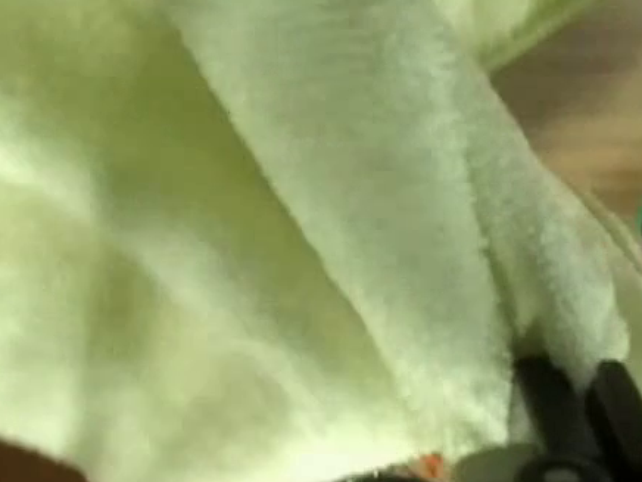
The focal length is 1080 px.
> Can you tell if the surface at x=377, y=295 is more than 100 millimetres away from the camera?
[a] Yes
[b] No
[a]
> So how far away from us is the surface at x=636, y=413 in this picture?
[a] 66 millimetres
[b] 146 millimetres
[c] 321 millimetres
[b]
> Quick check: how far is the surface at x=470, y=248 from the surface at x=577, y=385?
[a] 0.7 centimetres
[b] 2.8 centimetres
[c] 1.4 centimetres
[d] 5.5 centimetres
[b]
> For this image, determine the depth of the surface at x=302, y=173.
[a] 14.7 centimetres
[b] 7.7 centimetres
[a]
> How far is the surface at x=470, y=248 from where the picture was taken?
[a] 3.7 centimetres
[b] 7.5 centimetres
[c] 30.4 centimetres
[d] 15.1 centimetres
[d]
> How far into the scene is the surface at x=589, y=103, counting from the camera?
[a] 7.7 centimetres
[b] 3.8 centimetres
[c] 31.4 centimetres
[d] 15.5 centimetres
[c]
